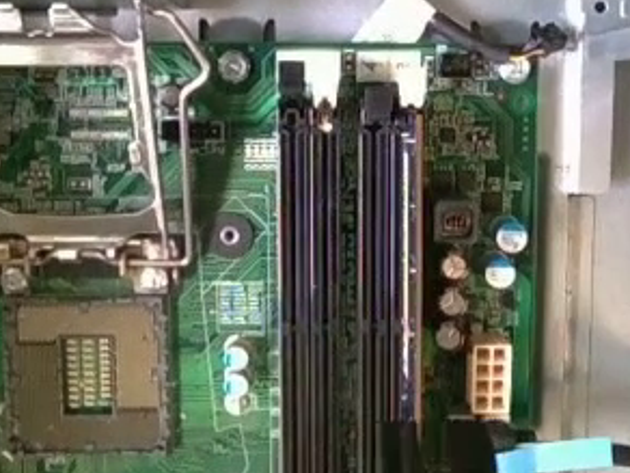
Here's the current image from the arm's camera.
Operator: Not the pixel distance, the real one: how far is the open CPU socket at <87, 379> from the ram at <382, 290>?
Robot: About 8 cm
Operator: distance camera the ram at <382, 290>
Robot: About 22 cm
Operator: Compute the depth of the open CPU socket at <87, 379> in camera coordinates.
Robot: About 23 cm
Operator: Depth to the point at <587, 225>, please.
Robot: About 24 cm
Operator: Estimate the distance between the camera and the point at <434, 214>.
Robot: About 22 cm
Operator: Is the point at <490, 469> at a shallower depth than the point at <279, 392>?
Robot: Yes
